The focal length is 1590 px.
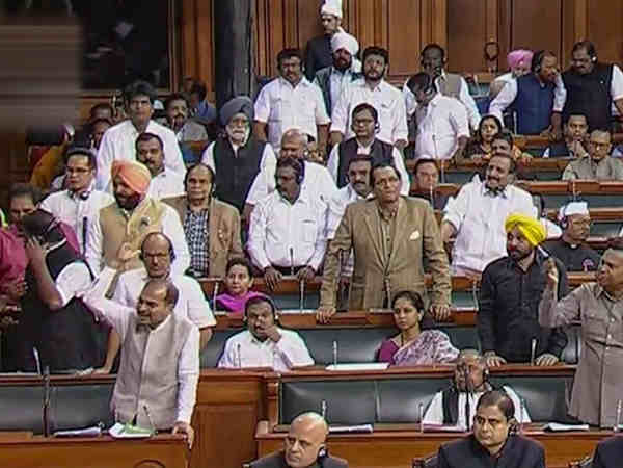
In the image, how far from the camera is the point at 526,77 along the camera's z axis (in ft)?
42.2

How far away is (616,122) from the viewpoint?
1340 centimetres

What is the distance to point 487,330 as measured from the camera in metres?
7.56

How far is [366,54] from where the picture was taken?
36.6 feet

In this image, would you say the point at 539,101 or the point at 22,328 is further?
the point at 539,101

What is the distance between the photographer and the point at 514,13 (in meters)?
16.9

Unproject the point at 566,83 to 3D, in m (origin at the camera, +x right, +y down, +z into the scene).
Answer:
(2.02, -1.19, 12.60)

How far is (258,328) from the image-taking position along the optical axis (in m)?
7.63

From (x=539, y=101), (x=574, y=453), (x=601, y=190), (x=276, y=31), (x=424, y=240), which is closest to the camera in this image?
(x=574, y=453)

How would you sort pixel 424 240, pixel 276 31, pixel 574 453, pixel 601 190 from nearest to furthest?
pixel 574 453
pixel 424 240
pixel 601 190
pixel 276 31

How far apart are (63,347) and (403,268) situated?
1896 millimetres

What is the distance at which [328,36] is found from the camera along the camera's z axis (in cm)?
1241

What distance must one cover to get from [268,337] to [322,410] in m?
0.60

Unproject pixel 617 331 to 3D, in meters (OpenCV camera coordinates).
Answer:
(1.31, 0.42, 6.81)

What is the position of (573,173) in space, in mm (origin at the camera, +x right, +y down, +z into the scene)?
(1840, -426, 11140)

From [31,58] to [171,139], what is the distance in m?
6.01

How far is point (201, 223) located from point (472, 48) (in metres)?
8.66

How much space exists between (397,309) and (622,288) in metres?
1.34

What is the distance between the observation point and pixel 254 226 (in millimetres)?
8994

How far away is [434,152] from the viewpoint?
457 inches

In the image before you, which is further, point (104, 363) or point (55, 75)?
point (104, 363)

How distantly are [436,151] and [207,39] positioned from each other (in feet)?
13.6

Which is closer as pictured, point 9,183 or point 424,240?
point 424,240
